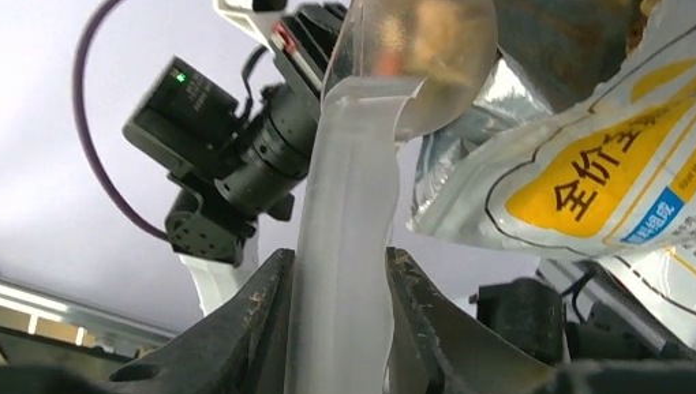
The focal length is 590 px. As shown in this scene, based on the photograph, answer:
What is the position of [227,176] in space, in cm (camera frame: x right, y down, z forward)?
(-8.5, -1.4, 41.3)

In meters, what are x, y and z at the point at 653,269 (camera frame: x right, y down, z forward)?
(0.140, 0.033, 0.270)

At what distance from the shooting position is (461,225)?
0.281 m

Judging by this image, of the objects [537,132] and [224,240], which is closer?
[537,132]

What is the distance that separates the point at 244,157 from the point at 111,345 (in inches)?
22.30

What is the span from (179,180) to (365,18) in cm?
29.2

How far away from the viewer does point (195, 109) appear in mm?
387

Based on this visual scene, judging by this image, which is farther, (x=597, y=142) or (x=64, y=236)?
(x=64, y=236)

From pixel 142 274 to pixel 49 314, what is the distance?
139 mm

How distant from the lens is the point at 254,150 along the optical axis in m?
0.400

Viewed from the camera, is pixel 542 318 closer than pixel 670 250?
No

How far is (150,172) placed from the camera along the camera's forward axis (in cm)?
82.6

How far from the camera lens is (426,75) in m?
0.177

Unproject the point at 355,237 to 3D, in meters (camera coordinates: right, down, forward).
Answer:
(0.002, 0.010, 0.144)

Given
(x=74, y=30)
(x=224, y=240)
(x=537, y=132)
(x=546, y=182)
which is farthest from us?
(x=74, y=30)

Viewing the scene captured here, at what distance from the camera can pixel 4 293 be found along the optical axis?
823 millimetres

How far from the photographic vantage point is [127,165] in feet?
2.704

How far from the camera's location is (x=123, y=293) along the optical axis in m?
0.857

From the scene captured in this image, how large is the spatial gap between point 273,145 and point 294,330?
0.876 ft

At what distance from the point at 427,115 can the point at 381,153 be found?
0.029 m

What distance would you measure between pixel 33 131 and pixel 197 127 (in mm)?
545

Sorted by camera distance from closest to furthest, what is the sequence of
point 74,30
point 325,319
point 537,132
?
point 325,319
point 537,132
point 74,30

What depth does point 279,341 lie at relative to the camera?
0.109 m
